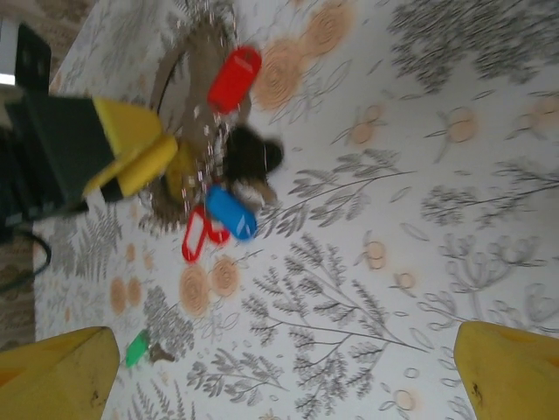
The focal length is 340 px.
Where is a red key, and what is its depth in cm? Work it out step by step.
Position in the image: (234, 77)
Edge pixels: (217, 112), (253, 47)
Size in pixels = √((253 - 217)² + (112 - 47)²) = 74 px
True size ≈ 4.9 cm
Distance = focal length · true size / size in pixels = 340 · 4.9 / 74 = 22.5 cm
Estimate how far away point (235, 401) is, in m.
0.234
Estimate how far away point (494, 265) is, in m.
0.134
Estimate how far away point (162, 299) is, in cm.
30.5
